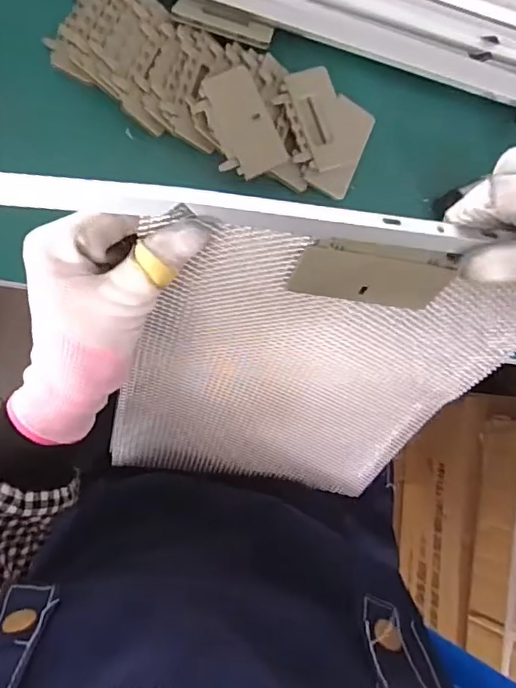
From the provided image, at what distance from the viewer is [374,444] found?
1.657 feet

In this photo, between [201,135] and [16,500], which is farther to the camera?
[201,135]

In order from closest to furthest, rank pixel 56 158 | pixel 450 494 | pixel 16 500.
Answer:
pixel 16 500, pixel 56 158, pixel 450 494

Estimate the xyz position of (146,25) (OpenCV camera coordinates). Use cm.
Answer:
(-9.3, -26.5, 45.0)

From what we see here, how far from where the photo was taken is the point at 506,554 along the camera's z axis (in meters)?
0.657

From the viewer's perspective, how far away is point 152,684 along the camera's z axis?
230mm

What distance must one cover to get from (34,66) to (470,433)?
0.690 m

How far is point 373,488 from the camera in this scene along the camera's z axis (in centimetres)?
56.4

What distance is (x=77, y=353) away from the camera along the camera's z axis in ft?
0.907

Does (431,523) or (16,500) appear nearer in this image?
(16,500)

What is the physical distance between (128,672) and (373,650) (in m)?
0.121

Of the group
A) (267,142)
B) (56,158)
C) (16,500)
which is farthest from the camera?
(56,158)

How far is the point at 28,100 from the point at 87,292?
1.142 feet

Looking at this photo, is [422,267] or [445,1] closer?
[422,267]

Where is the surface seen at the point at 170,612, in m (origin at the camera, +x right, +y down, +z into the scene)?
(-0.044, 0.133, 0.270)

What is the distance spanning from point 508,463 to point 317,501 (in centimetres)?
27.8

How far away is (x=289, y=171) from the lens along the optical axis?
481mm

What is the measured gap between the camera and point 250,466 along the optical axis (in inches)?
21.23

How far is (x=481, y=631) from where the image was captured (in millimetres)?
659

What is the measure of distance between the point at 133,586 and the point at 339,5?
0.492 m

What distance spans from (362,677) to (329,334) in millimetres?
253

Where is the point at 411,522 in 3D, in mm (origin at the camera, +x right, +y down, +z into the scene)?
(244, 288, 899)

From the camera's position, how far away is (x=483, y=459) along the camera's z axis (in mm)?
741
